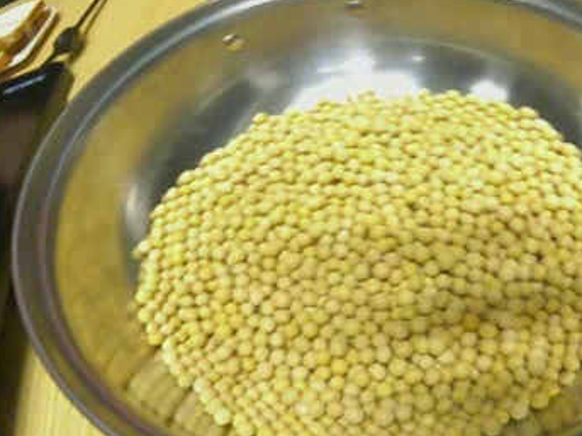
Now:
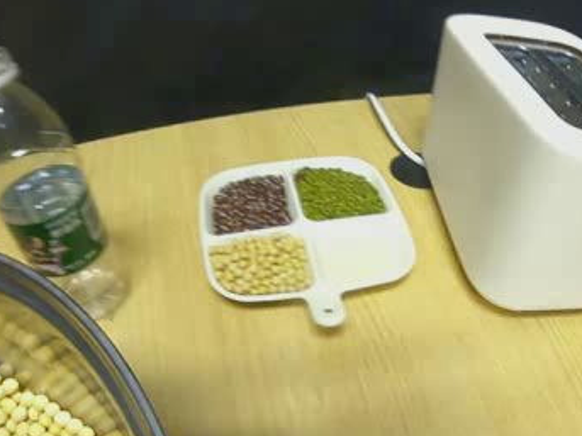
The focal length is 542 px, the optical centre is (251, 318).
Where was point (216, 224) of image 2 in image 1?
out of view
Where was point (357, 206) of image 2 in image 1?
out of view
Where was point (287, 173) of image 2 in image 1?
out of view
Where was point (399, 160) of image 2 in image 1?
out of view
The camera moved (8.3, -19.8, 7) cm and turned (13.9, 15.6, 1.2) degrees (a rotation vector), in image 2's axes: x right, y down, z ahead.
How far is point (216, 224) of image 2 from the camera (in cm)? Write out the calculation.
In image 1: out of view, so can't triangulate
Depth ≈ 36.8 cm
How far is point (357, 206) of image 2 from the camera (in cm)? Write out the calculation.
In image 1: out of view, so can't triangulate
Depth ≈ 36.4 cm
